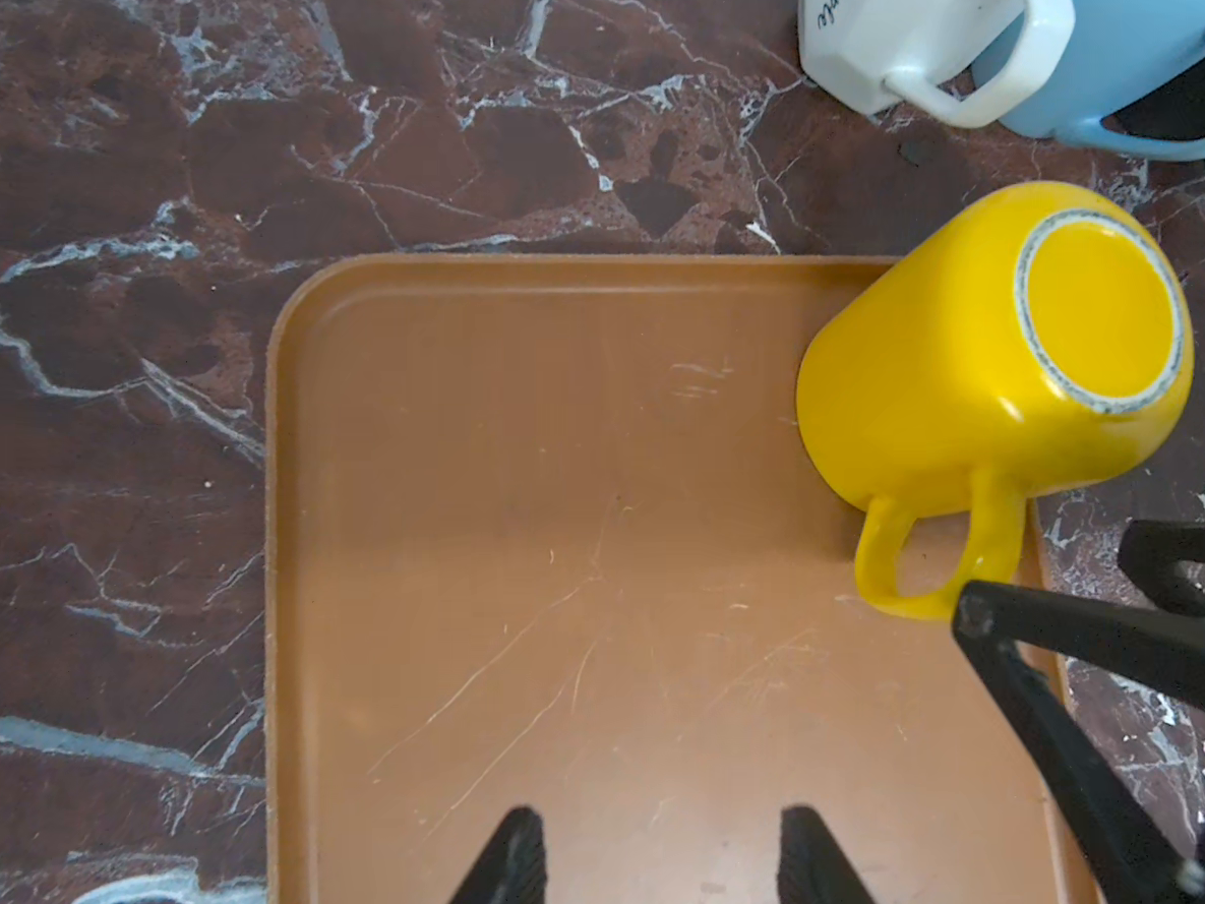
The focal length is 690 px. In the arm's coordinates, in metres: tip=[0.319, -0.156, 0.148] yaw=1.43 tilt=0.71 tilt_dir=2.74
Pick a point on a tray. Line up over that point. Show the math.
Tray: pixel (567, 619)
Going straight down, the gripper lands at: (564, 719)
Error right in the picture ≈ 0.000 m
Error up in the picture ≈ 0.029 m
Picture right, in the arm's axes = (cos(yaw), sin(yaw)) = (cos(1.43), sin(1.43)) = (0.140, 0.990)
Picture up, in the arm's axes = (-sin(yaw), cos(yaw)) = (-0.990, 0.140)
Move = error right * picture right + error up * picture up = 0.000 * (0.140, 0.990) + 0.029 * (-0.990, 0.140) = (-0.029, 0.004) m
Goal = tip + move = (0.319, -0.156) + (-0.029, 0.004) = (0.290, -0.152) m
Distance to move = sqrt((-0.029)^2 + 0.004^2) = 0.029 m
Lined up before the move (within 0.02 m)? 0.029 >= 0.02, so no
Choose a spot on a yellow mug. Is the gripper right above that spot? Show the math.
Yellow mug: pixel (995, 381)
Going straight down, the gripper lands at: (564, 719)
Error right in the picture ≈ 0.095 m
Error up in the picture ≈ 0.083 m
Picture right, in the arm's axes = (cos(yaw), sin(yaw)) = (cos(1.43), sin(1.43)) = (0.140, 0.990)
Picture up, in the arm's axes = (-sin(yaw), cos(yaw)) = (-0.990, 0.140)
Move = error right * picture right + error up * picture up = 0.095 * (0.140, 0.990) + 0.083 * (-0.990, 0.140) = (-0.069, 0.106) m
Goal = tip + move = (0.319, -0.156) + (-0.069, 0.106) = (0.250, -0.050) m
Distance to move = sqrt((-0.069)^2 + 0.106^2) = 0.126 m
Lined up (within 0.02 m)? 0.126 >= 0.02, so no
